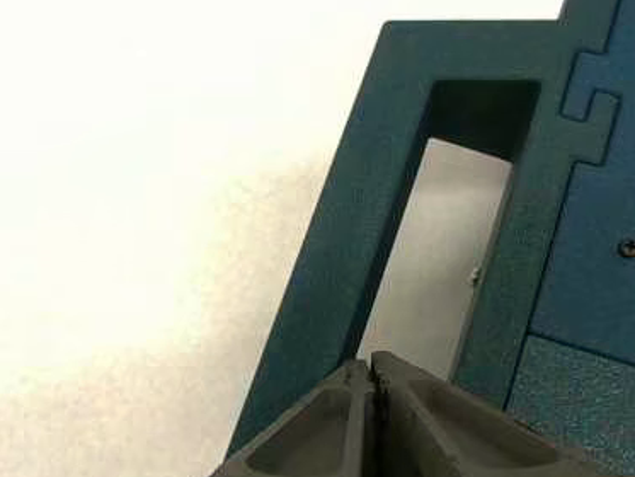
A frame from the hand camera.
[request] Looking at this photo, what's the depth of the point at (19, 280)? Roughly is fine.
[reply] 25 cm.
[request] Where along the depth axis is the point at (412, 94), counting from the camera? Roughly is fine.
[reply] 16 cm.
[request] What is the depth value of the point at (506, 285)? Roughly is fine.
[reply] 14 cm.
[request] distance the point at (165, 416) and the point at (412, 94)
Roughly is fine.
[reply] 13 cm.
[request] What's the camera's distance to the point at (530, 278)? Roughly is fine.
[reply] 14 cm.
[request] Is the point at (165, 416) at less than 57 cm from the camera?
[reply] Yes.
